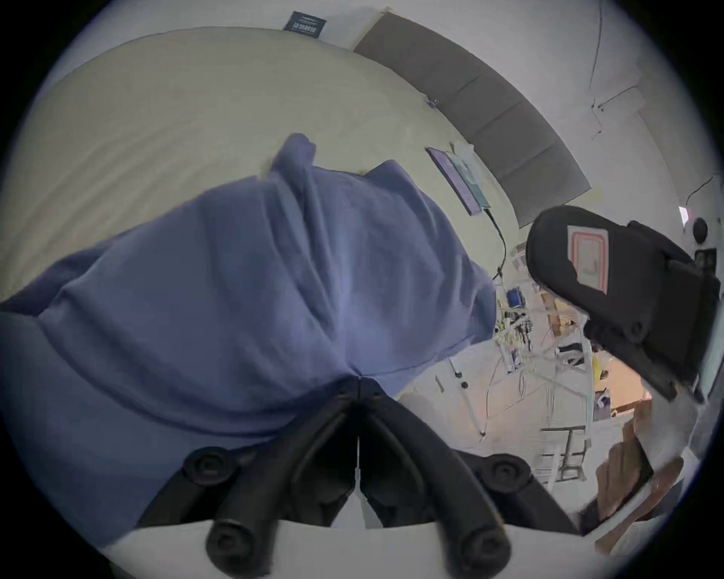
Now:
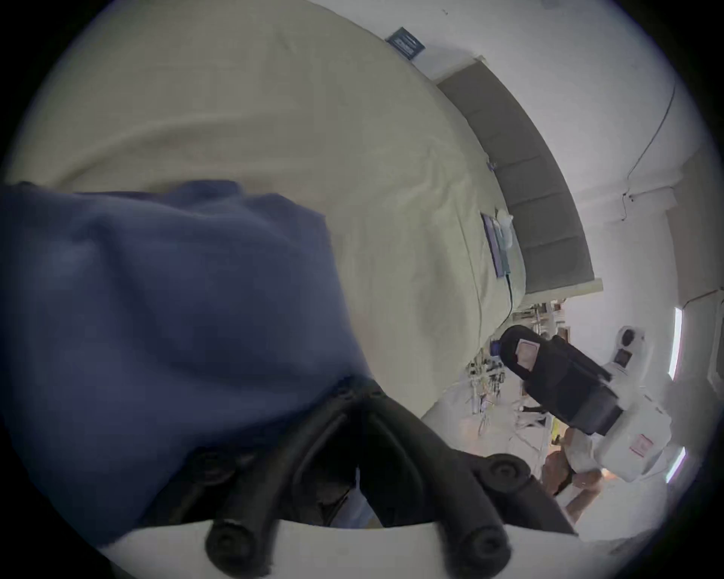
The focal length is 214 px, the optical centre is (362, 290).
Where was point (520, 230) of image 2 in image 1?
[488, 158]
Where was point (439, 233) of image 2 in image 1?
[323, 167]
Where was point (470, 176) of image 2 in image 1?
[398, 113]
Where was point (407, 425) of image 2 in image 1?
on the gripper
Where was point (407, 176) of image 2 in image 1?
[256, 124]
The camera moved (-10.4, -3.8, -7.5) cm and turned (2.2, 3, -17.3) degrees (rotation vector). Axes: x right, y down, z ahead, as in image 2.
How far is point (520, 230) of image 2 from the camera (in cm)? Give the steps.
Same point in image 1: (488, 158)
Lens distortion: too large to triangulate
Depth by eye: about 61.2 cm
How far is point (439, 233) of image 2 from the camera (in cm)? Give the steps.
Same point in image 1: (323, 167)
Lens distortion: too large to triangulate
Depth by eye: about 24.3 cm
